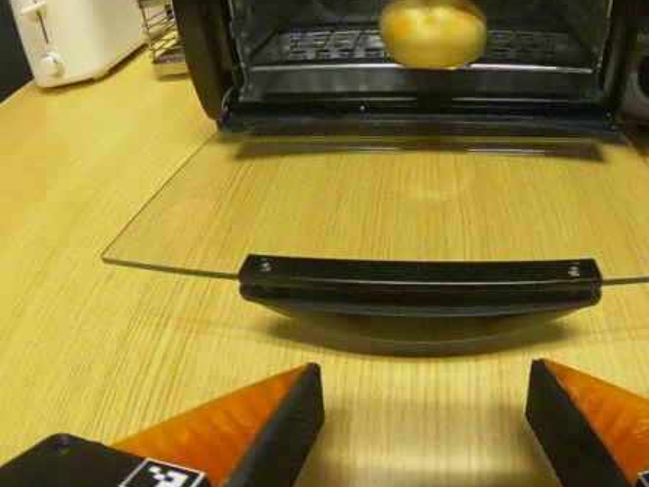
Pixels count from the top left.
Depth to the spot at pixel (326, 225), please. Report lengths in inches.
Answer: Around 9.8 in.
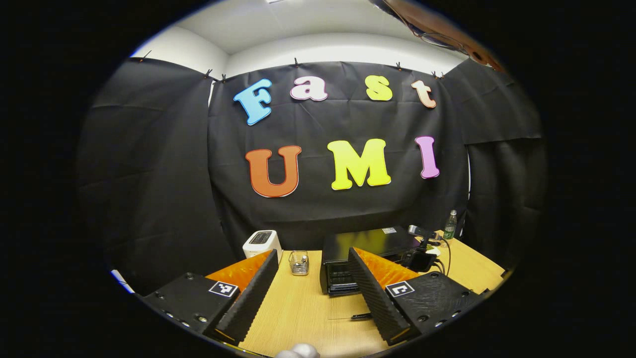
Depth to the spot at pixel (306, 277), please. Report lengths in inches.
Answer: Around 20.1 in.
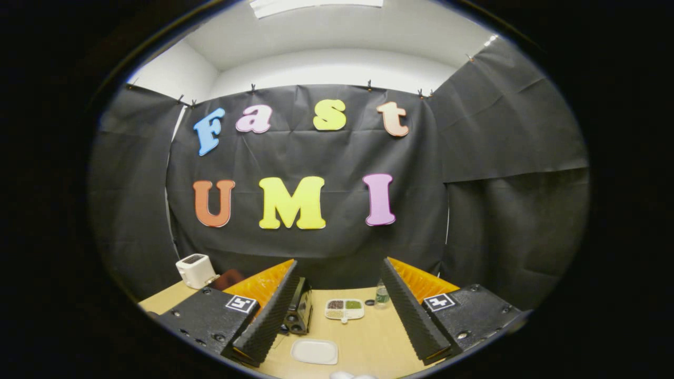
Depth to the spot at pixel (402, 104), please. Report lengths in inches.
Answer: Around 37.5 in.
